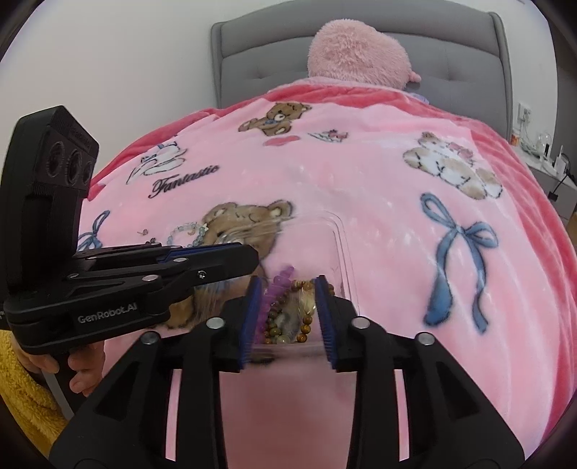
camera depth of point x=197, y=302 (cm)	20
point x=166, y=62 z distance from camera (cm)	78
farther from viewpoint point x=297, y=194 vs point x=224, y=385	point x=297, y=194
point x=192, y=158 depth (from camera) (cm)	49
